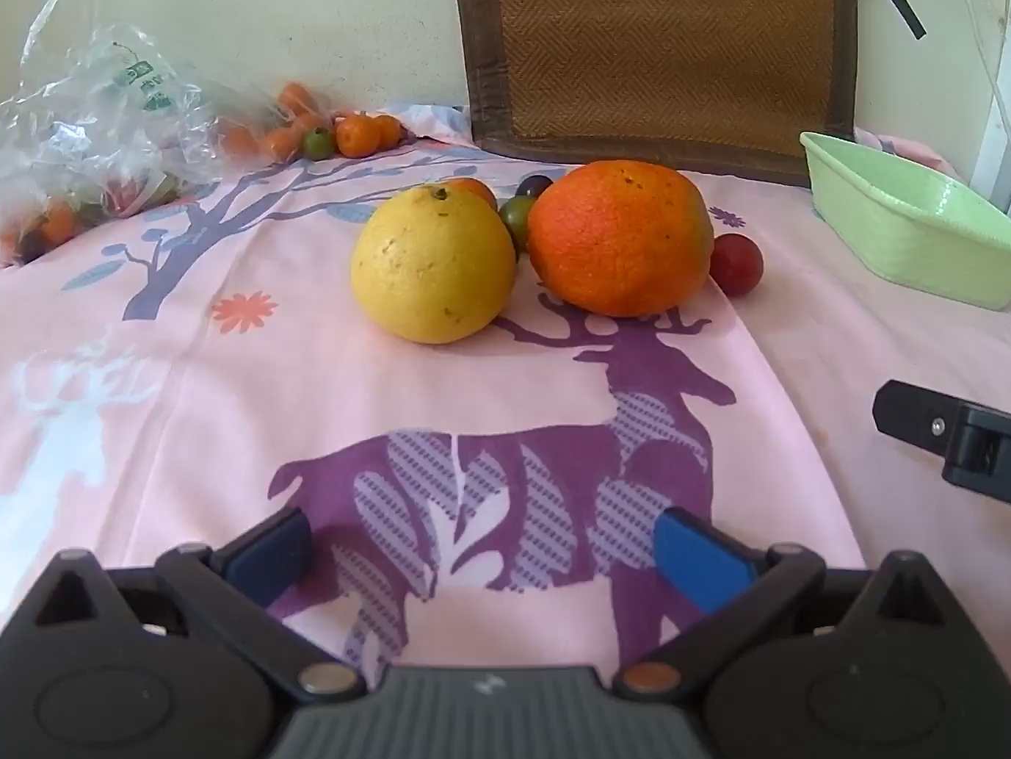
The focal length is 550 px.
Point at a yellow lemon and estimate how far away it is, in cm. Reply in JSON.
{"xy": [434, 264], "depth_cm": 18.6}
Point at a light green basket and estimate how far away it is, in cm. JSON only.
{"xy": [917, 228], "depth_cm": 22.8}
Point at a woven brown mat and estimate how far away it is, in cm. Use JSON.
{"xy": [653, 22], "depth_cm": 39.1}
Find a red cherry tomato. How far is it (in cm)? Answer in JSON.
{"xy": [737, 262], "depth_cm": 23.2}
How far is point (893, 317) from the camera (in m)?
0.236
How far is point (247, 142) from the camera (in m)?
0.385
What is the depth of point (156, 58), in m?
0.336
